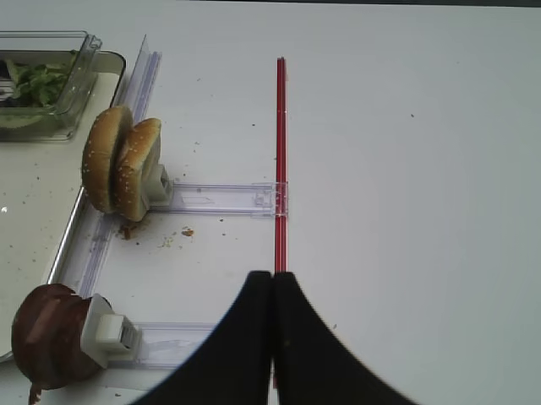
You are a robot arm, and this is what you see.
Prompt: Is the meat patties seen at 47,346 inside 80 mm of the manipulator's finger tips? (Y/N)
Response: N

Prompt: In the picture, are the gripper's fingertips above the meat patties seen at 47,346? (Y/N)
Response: Y

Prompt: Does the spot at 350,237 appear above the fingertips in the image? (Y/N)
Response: Y

